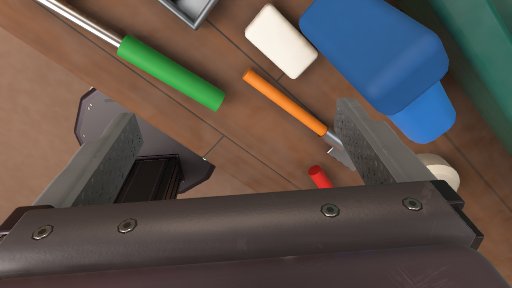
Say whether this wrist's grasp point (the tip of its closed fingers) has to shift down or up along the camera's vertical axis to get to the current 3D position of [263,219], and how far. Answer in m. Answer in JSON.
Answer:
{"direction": "down", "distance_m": 0.032}

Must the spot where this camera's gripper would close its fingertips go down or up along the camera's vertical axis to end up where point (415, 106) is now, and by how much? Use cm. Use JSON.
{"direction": "up", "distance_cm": 2.1}

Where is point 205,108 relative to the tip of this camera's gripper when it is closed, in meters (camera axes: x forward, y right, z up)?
(0.233, -0.060, 0.036)

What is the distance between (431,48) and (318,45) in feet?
0.300

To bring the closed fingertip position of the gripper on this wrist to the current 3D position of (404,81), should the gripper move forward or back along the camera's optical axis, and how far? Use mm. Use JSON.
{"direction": "forward", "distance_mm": 33}

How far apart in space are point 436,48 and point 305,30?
11.6 cm

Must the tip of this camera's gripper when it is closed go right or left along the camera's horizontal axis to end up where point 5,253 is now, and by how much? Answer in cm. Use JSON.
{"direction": "left", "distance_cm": 4.7}

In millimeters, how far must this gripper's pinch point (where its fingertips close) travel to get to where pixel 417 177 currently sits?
96

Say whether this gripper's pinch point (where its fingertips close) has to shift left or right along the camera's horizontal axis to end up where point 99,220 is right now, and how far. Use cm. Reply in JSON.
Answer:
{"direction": "left", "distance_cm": 2.9}

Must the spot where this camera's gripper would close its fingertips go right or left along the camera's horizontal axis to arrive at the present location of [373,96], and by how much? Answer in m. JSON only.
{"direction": "right", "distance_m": 0.093}

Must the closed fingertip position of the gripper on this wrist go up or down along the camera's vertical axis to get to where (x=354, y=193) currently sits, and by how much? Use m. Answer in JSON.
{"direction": "down", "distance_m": 0.026}

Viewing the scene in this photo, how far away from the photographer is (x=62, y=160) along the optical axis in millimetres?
1359

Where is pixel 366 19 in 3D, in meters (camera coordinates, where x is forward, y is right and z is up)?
(0.218, 0.084, 0.095)

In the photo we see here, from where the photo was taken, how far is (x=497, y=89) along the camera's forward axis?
30.3cm

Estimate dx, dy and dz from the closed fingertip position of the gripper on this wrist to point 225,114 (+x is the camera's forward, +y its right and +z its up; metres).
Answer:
(0.240, -0.033, 0.028)

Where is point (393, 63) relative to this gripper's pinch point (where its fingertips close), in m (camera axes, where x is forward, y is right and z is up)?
(0.030, 0.103, 0.041)

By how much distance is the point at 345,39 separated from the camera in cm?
22.6

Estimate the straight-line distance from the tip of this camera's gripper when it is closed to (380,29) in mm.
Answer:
129

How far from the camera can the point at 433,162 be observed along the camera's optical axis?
0.437 meters

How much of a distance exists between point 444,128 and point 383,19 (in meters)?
0.168
